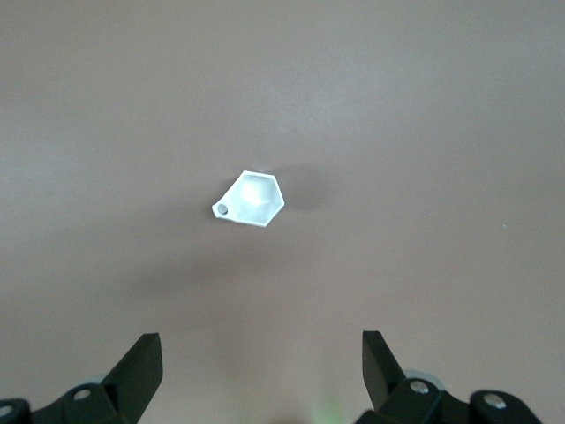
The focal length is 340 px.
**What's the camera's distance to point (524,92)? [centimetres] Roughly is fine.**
58 cm

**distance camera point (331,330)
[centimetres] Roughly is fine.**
66 cm

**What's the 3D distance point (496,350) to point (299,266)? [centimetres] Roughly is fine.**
43 cm

